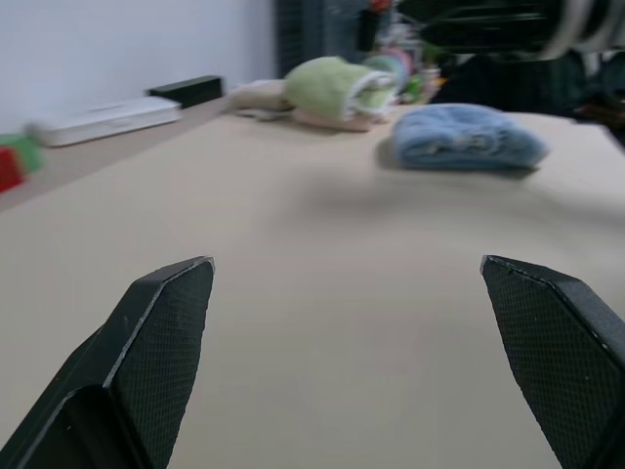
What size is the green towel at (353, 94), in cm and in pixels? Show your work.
True size: about 15.5 cm
Endpoints: (289, 75), (389, 105)
Apparent size = sqrt((389 - 289)^2 + (105 - 75)^2) = 104 px
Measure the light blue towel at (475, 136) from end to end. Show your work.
True size: about 15.1 cm
Endpoints: (393, 136), (538, 136)
Apparent size = 538 - 393 = 145 px
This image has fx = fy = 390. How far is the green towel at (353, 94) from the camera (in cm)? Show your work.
Distance = focal length * true size / apparent size = 390 * 15.5 / 104 = 58.1 cm
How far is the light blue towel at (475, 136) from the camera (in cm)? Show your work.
Distance = focal length * true size / apparent size = 390 * 15.1 / 145 = 40.6 cm
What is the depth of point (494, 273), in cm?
9.6
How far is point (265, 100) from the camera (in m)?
0.612
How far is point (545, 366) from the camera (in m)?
0.073
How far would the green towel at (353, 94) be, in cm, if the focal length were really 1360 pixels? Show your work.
Distance = focal length * true size / apparent size = 1360 * 15.5 / 104 = 202.7 cm
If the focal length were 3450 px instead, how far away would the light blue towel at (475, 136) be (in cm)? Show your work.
Distance = focal length * true size / apparent size = 3450 * 15.1 / 145 = 359.3 cm
